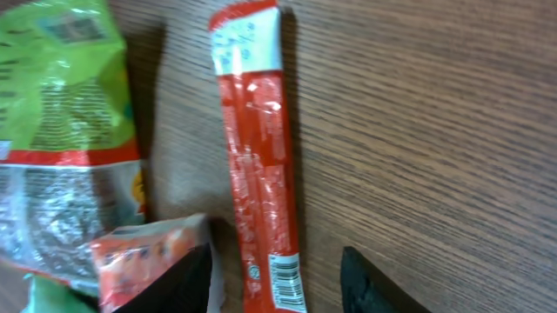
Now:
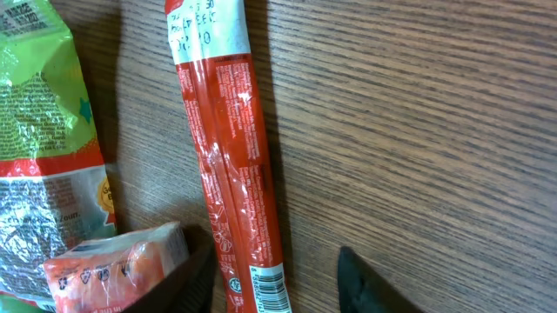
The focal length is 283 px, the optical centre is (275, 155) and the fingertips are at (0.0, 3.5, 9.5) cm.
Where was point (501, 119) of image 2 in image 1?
[492, 135]
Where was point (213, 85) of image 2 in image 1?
[249, 95]
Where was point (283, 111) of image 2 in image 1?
[305, 119]
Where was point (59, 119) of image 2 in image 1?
[107, 117]
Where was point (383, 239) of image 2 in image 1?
[388, 234]
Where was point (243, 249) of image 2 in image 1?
[264, 239]
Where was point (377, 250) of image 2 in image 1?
[382, 244]
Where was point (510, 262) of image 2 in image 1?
[497, 257]
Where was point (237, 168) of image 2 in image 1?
[264, 167]
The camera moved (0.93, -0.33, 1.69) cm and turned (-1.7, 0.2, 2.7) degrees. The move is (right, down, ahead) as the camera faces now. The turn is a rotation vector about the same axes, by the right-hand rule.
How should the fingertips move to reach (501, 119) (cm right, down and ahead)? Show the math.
Match in image 1: (492, 135)
Lens distortion: small
Corrected for the turn = (492, 135) rotated by (1.7, -0.2, -2.7) degrees = (490, 116)
Parallax in x = 490 - 501 = -11 px
Pixels from centre = 490 - 275 = 215 px
Depth = (focal length * move right - pixels from centre * move ahead) / parallax = (283 * 0.93 - 215 * 1.69) / (-11) = (263.19 - 363.35) / (-11) = -100.16 / (-11) = 9.1 cm
Right of the camera = (x - centre x) * depth / focal length = (501 - 275) * 9.1 / 283 = 7.3 cm
Down from the camera = (y - centre y) * depth / focal length = (119 - 155) * 9.1 / 283 = -1.2 cm
Offset = (right, down, depth) - fingertips = (7.3, -1.2, 9.1) - (0.0, 3.5, 9.5) = (7.3, -4.7, -0.4) cm
Between the fingers? no
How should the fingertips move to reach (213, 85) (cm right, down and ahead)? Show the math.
Match in image 1: (249, 95)
Lens distortion: small
Corrected for the turn = (249, 95) rotated by (1.7, -0.2, -2.7) degrees = (245, 87)
Parallax in x = 245 - 213 = 32 px
Pixels from centre = 245 - 275 = -30 px
Depth = (focal length * move right - pixels from centre * move ahead) / parallax = (283 * 0.93 - (-30) * 1.69) / 32 = (263.19 - (-50.7)) / 32 = 313.89 / 32 = 9.8 cm
Right of the camera = (x - centre x) * depth / focal length = (213 - 275) * 9.8 / 283 = -2.1 cm
Down from the camera = (y - centre y) * depth / focal length = (85 - 155) * 9.8 / 283 = -2.4 cm
Offset = (right, down, depth) - fingertips = (-2.1, -2.4, 9.8) - (0.0, 3.5, 9.5) = (-2.1, -5.9, 0.3) cm
Between the fingers? no
